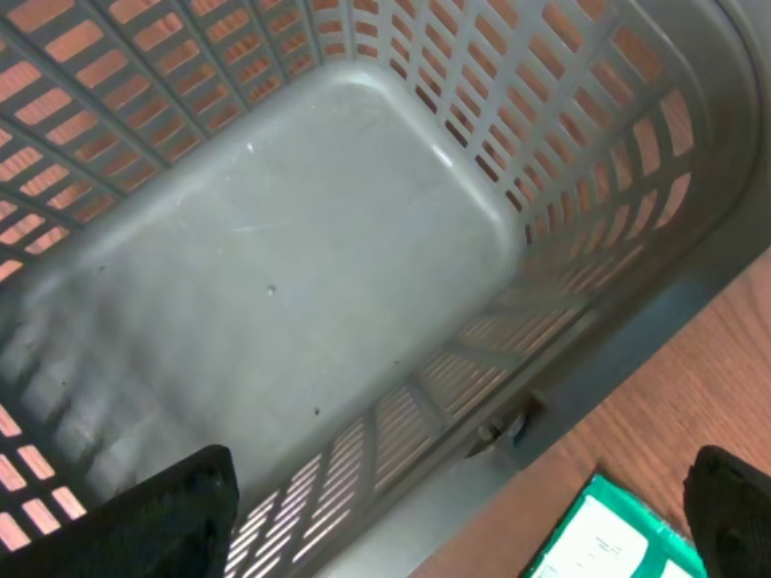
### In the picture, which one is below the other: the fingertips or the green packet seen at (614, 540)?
the green packet seen at (614, 540)

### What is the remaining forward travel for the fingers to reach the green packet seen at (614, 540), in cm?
20.9

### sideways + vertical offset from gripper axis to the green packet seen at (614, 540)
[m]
0.122 to the right / 0.284 down

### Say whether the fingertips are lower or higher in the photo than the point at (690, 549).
higher

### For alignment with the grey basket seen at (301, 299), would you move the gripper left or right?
left

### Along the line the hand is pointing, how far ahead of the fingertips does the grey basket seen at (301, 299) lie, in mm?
289

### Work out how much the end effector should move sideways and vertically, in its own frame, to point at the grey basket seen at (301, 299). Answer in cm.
12.3 to the left / 11.3 down

